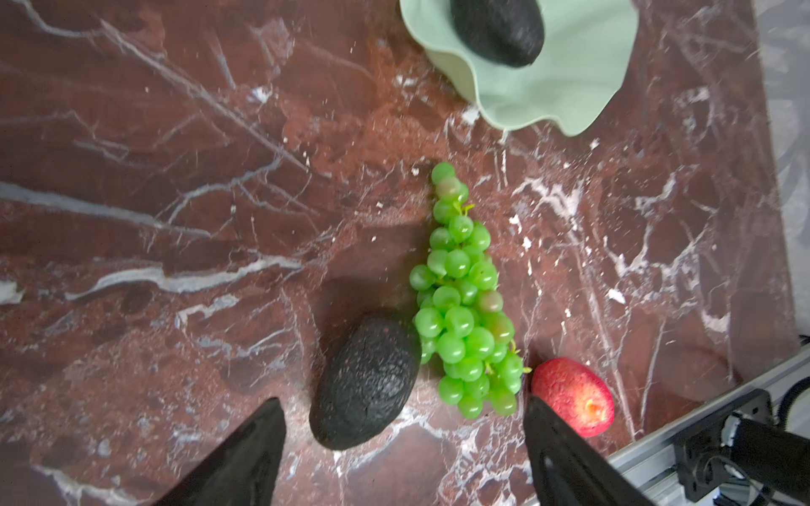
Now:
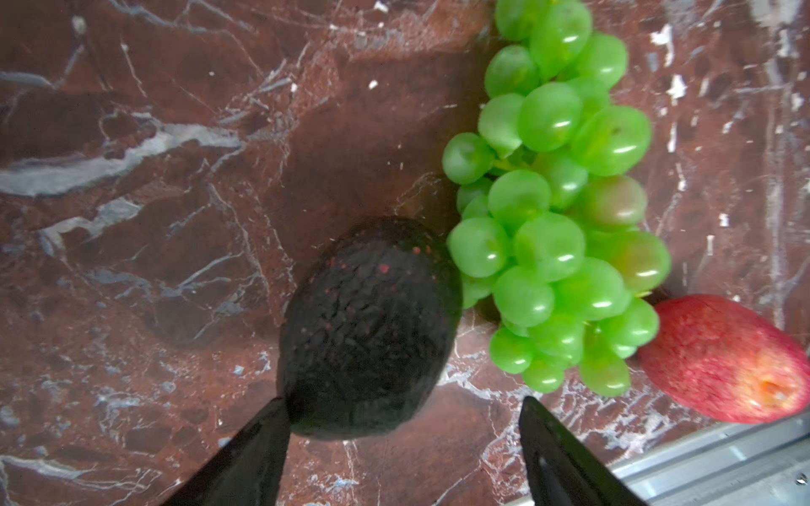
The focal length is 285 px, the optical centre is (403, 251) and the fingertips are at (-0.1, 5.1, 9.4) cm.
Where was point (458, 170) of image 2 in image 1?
[417, 283]
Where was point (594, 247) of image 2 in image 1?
[482, 322]
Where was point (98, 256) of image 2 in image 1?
[205, 328]
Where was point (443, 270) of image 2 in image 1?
[411, 334]
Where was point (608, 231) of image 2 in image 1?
[487, 314]
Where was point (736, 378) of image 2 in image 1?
[575, 402]
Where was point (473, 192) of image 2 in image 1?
[425, 294]
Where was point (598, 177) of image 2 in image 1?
[481, 290]
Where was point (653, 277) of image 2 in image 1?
[506, 336]
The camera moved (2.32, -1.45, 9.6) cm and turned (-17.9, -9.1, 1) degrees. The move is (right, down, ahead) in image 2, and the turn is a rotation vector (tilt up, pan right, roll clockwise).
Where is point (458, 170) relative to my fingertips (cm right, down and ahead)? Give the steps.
Same point in image 1: (417, 283)
Lens distortion: small, but non-square pixels can throw off triangulation
Depth by eye ≈ 11.1 cm
Right of the camera ≈ 2.1 cm
Down from the camera ≈ -3.0 cm
From the fingertips = (right, down, depth) - fingertips = (2.1, -3.0, 11.1) - (-0.1, 5.1, 9.4) = (2.2, -8.1, 1.7) cm
Would closing now pinch that exact spot? no
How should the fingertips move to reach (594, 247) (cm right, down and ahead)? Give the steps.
Same point in image 1: (482, 322)
Lens distortion: small
Corrected for the turn = (482, 322) rotated by (17.9, 9.1, -1) degrees = (531, 231)
Parallax in x = 531 - 594 = -63 px
Pixels from centre = 531 - 403 = 128 px
Depth = (focal length · move right - pixels from centre · move ahead) / parallax = (285 · 2.32 - 128 · 9.6) / (-63) = (661.2 - 1228.8) / (-63) = -567.6 / (-63) = 9.0 cm
Right of the camera = (x - centre x) · depth / focal length = (594 - 403) · 9.0 / 285 = 6.0 cm
Down from the camera = (y - centre y) · depth / focal length = (247 - 251) · 9.0 / 285 = -0.1 cm
From the fingertips = (right, down, depth) - fingertips = (6.0, -0.1, 9.0) - (-0.1, 5.1, 9.4) = (6.1, -5.2, -0.4) cm
Would closing now pinch that exact spot? no
